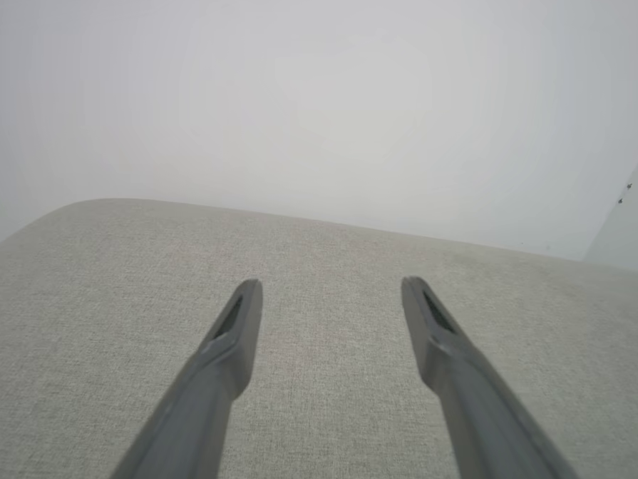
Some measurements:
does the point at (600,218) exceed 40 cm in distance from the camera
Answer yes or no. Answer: Yes
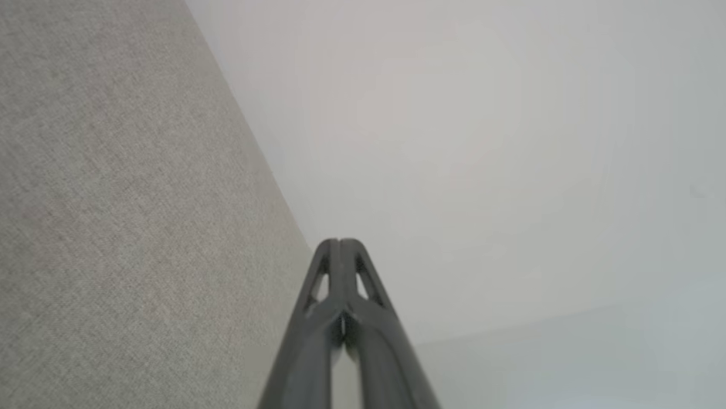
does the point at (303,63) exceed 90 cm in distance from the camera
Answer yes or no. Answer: No
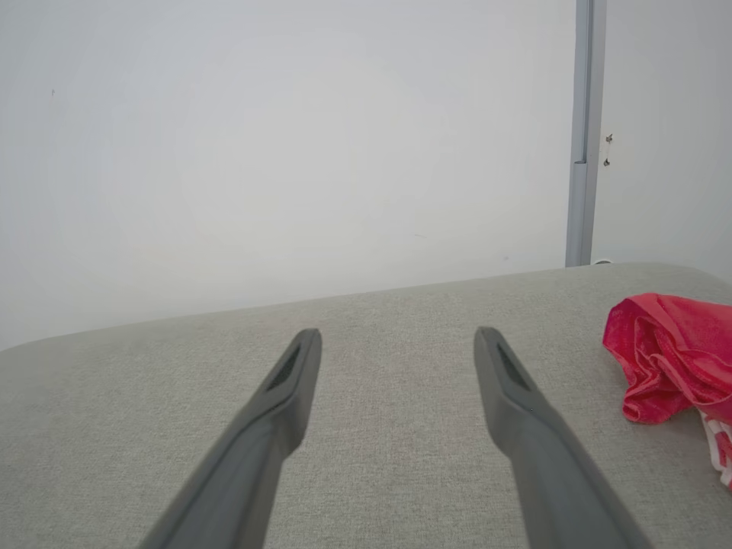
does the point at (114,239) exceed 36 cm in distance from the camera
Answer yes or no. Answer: Yes
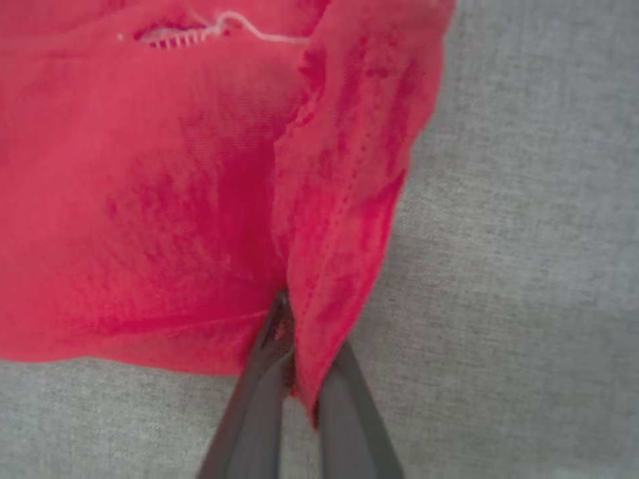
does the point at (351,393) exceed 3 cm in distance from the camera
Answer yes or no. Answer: Yes
